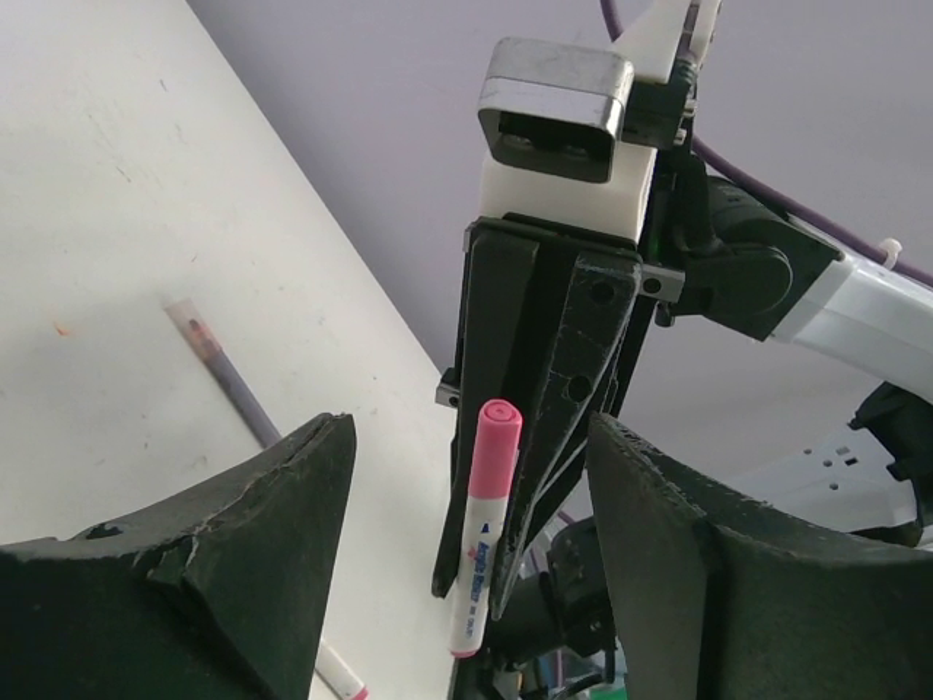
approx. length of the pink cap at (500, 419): 3cm
